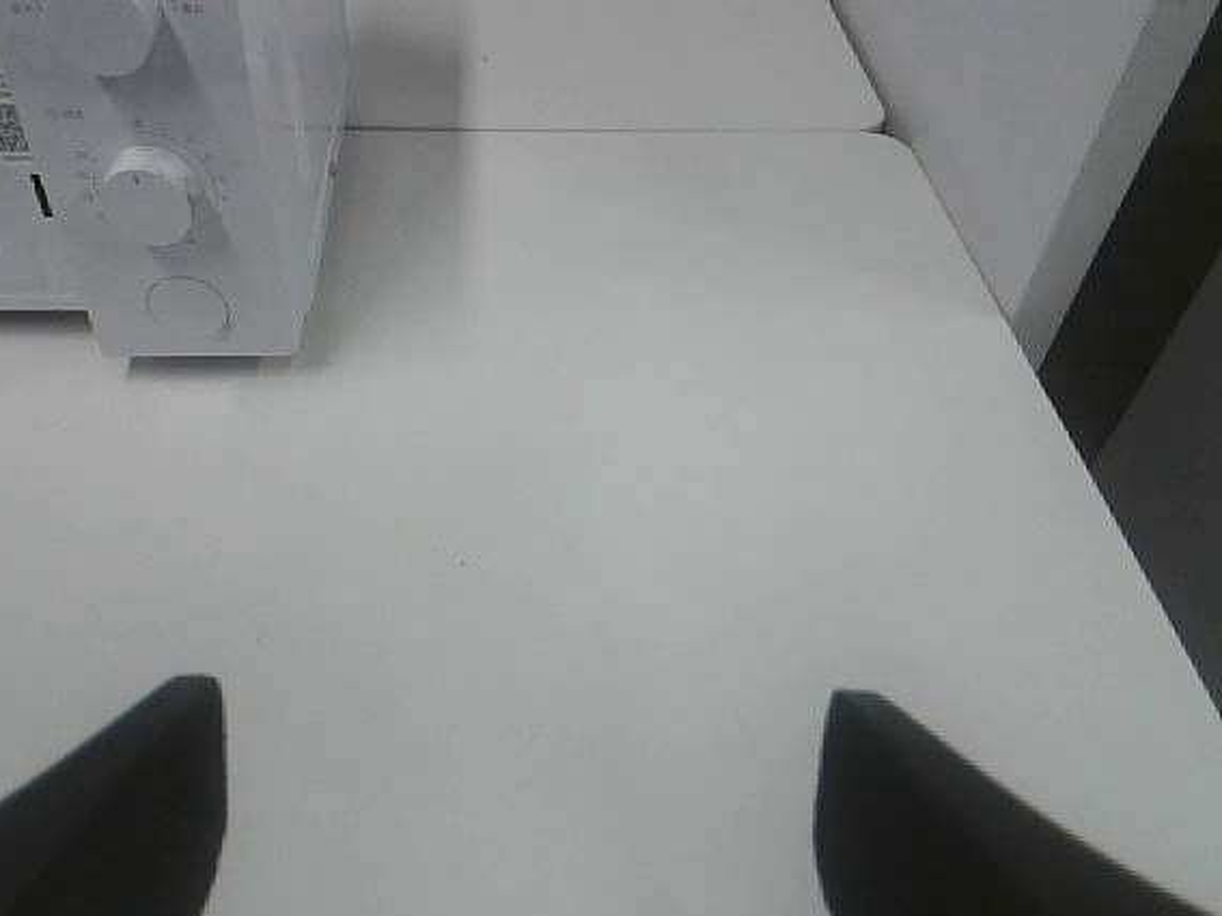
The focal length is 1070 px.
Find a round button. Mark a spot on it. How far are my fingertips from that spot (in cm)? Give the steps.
Where the fingertips would meet: at (535, 759), depth ≈ 12.0 cm
Round button: at (190, 307), depth ≈ 48.6 cm
Ahead = object depth − fingertip depth = 48.6 − 12.0 = 36.6 cm
Right of the fingertips ≈ -15.4 cm
Down from the fingertips ≈ -10.9 cm
Distance = √(ahead² + right² + down²) = √(36.6² + (-15.4)² + (-10.9)²) = 41.2 cm
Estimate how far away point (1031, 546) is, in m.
0.445
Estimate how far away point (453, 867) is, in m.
0.349
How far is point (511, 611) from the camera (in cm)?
42.0
